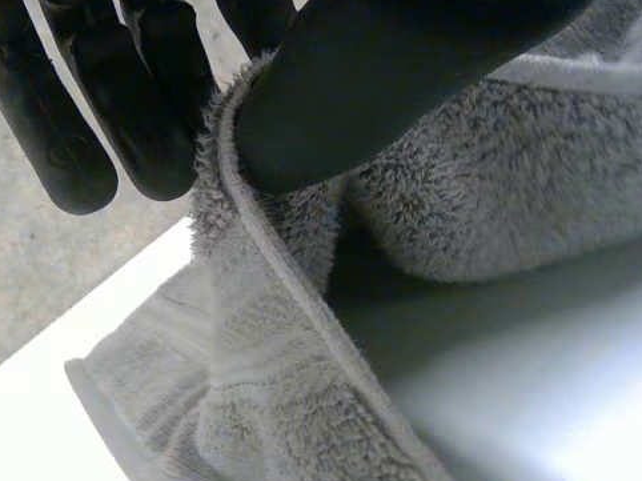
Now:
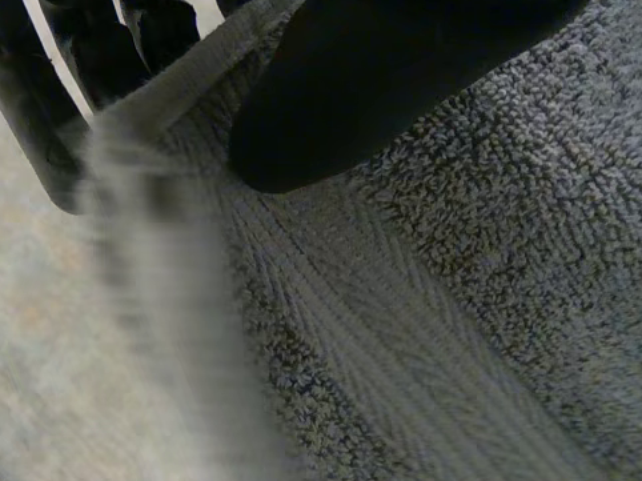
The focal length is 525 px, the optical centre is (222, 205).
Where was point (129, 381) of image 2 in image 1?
out of view
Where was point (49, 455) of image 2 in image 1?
out of view
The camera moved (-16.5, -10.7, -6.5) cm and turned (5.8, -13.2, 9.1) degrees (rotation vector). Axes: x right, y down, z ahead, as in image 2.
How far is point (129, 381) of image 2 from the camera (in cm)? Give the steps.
Same point in image 1: out of view, so can't triangulate
Depth by eye ≈ 69.6 cm
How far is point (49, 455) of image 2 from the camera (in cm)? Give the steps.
Same point in image 1: out of view, so can't triangulate
Depth by eye ≈ 67.7 cm
